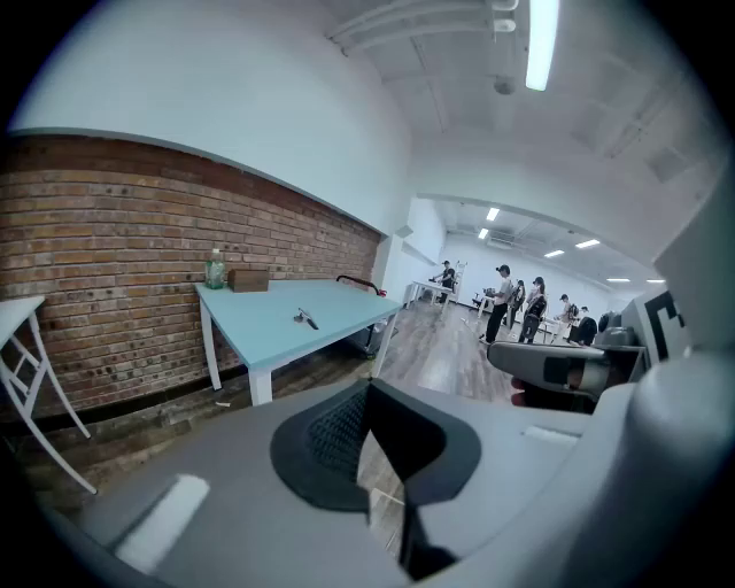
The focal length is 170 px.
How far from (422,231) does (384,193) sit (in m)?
1.928

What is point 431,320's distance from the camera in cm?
377.6

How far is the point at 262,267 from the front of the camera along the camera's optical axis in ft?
3.556

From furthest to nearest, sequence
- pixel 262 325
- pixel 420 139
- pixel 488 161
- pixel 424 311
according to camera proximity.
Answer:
pixel 424 311, pixel 420 139, pixel 488 161, pixel 262 325

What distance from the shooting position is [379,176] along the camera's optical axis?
1721 millimetres

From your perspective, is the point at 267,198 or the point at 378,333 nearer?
the point at 267,198

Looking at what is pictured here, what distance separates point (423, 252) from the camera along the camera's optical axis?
4.032m

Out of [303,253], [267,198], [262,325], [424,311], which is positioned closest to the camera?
[262,325]

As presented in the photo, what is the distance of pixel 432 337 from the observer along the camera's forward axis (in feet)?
9.374

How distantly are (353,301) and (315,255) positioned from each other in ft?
2.087

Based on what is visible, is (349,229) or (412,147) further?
(412,147)

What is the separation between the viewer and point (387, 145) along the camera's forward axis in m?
1.649

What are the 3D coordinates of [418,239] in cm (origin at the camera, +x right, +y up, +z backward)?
(108.8, 113.9, -346.9)

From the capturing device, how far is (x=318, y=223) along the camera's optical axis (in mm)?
1405

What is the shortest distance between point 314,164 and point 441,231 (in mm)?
5370

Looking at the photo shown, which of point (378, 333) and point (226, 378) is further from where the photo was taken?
point (378, 333)

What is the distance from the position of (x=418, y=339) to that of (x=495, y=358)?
2.669 m

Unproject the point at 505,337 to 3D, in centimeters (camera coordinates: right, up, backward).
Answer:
(354.5, -111.6, -365.3)

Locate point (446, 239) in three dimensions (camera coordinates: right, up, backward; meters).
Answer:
(3.054, 2.086, -6.168)

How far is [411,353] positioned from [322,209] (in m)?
1.950

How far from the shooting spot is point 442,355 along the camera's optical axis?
2.256 m

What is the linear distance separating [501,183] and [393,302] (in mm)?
2095

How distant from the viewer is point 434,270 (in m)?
6.249
